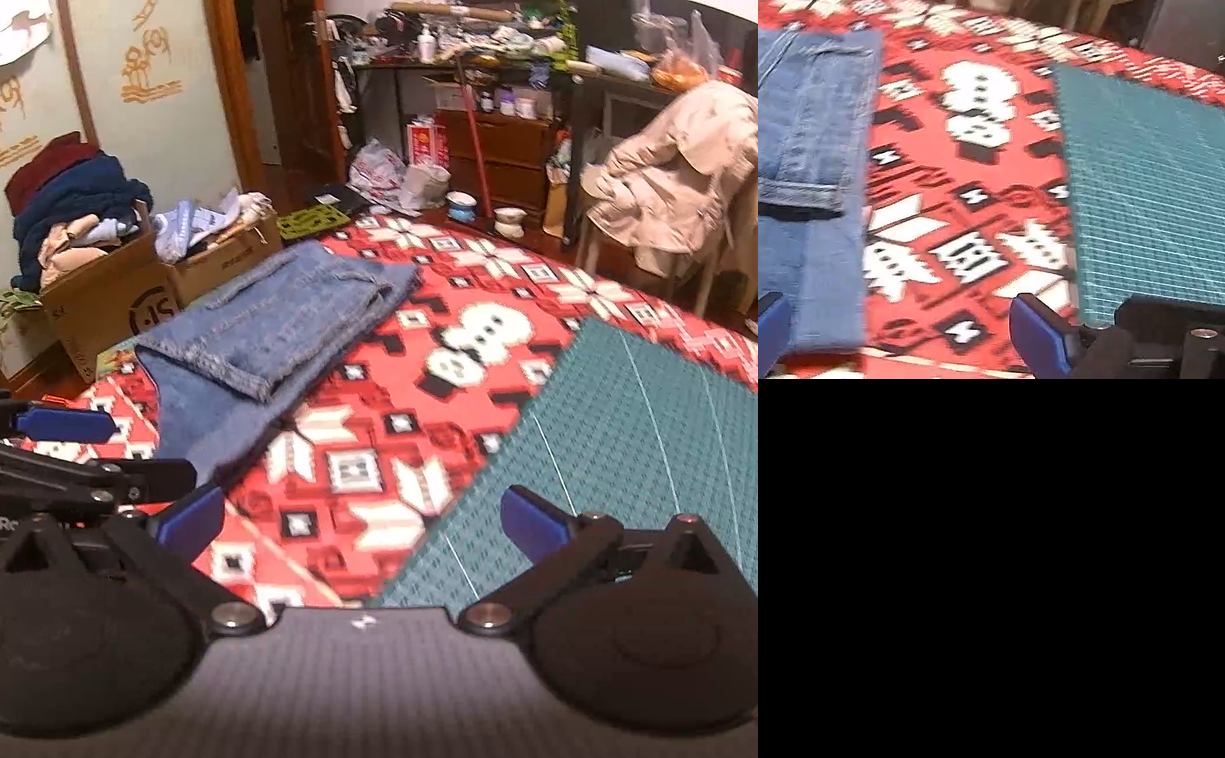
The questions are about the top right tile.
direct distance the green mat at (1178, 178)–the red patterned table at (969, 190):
185mm
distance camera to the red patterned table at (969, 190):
320mm
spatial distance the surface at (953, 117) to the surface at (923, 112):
23mm
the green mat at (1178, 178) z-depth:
387mm
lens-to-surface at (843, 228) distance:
246mm
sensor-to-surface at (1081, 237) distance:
312mm
